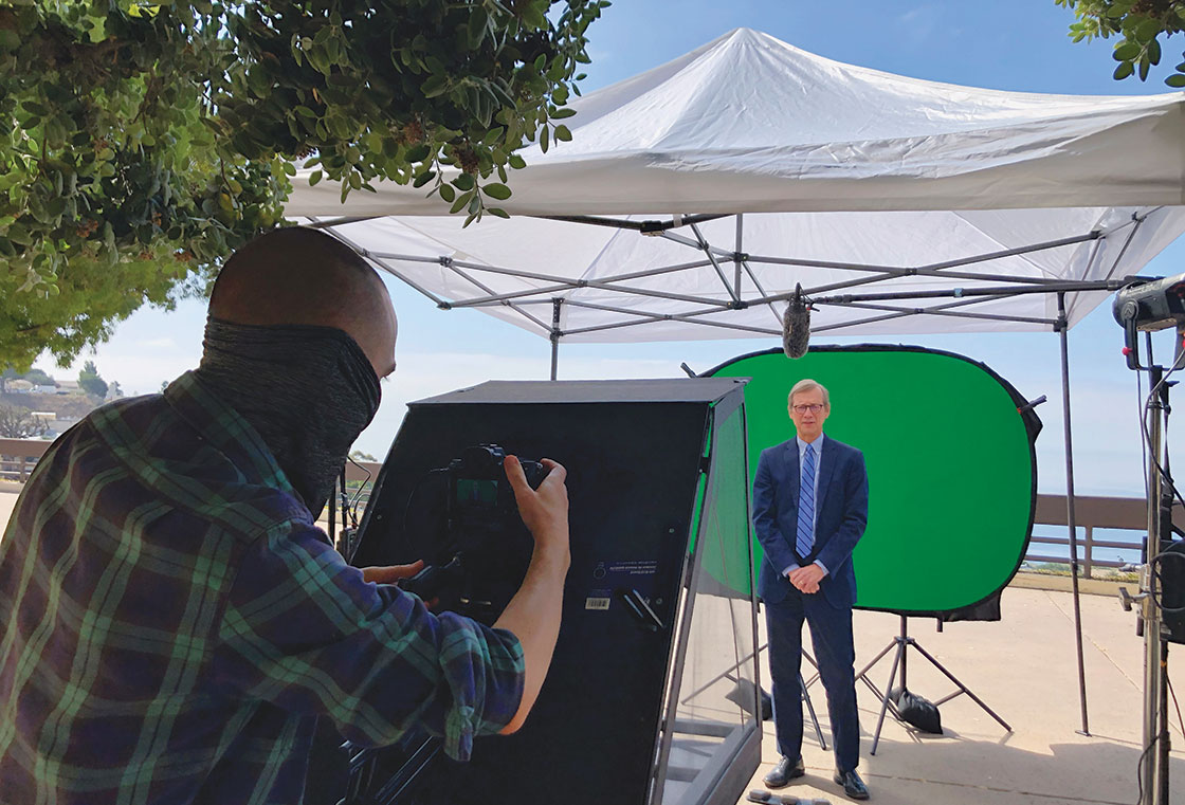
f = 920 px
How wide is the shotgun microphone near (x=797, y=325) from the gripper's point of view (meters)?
approximately 0.107 m
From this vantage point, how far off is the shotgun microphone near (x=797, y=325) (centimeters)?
approximately 360.4 cm
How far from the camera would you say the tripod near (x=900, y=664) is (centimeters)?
approximately 391.0 cm
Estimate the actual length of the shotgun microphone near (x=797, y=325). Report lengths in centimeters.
approximately 28.8 cm
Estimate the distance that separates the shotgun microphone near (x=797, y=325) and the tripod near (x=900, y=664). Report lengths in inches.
approximately 60.2 in
